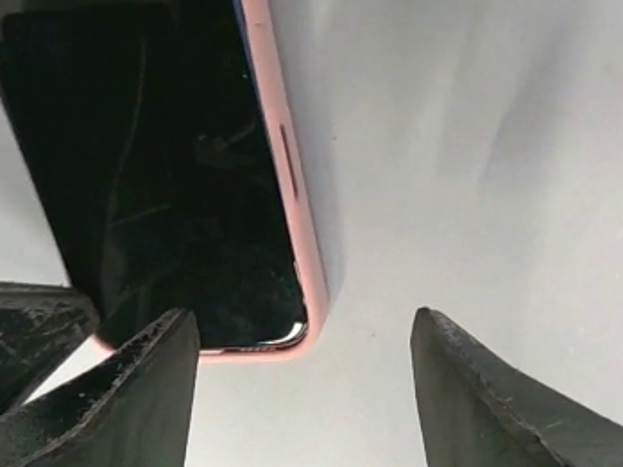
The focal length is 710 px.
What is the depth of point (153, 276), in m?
0.19
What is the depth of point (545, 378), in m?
0.18
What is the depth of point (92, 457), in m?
0.08
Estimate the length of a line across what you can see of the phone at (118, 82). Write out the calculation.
Real span ~ 7.2 cm
Edges: (4, 104), (275, 52)
Apparent span = sqrt((275 - 4)**2 + (104 - 52)**2) = 276 px
